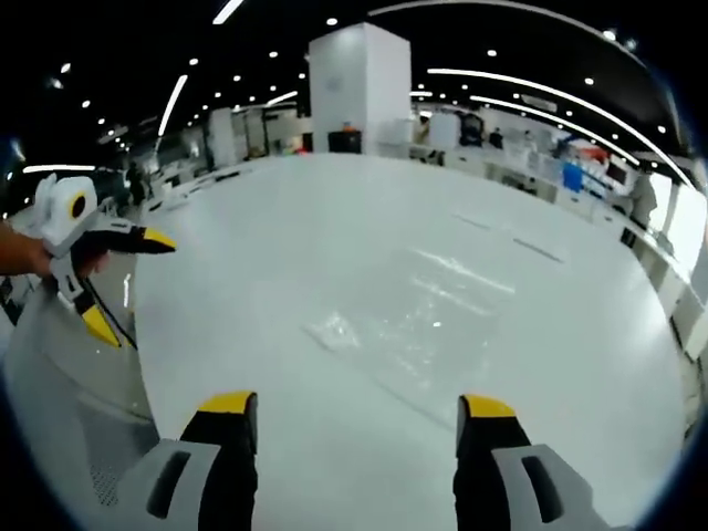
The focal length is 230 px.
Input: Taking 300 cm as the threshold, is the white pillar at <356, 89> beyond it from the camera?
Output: No.
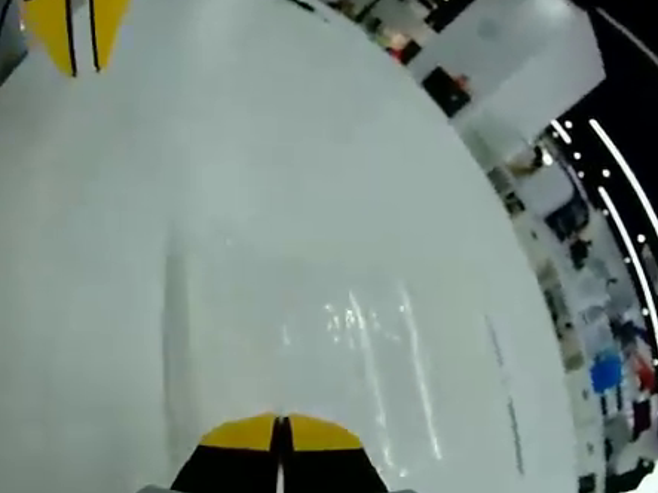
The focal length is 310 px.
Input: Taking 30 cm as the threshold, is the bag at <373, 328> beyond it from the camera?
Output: No.
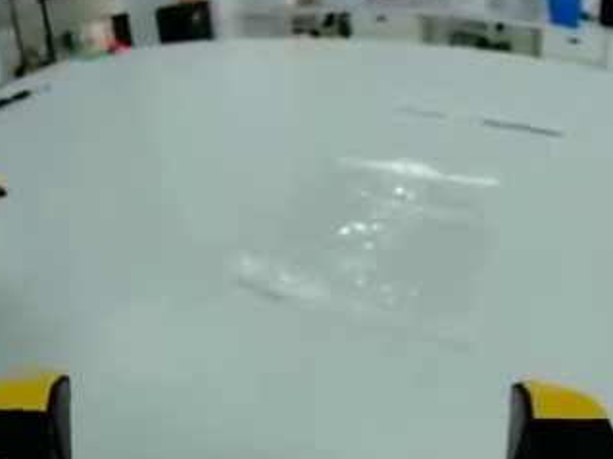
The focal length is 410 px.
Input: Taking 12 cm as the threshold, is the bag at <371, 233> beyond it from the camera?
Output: Yes.
